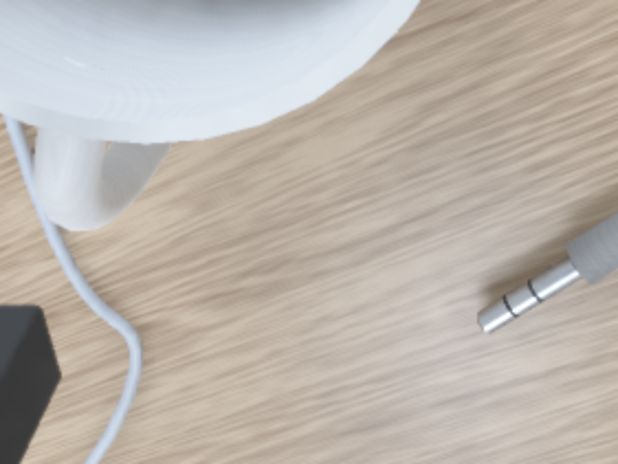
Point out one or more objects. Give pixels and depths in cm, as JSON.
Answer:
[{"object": "plug", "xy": [583, 262], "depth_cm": 21.6}]

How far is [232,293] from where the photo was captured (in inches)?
10.03

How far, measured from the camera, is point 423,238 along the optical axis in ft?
0.770

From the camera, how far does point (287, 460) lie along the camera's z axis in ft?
0.920

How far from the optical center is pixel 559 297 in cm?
23.5

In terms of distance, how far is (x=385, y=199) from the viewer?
0.758 feet
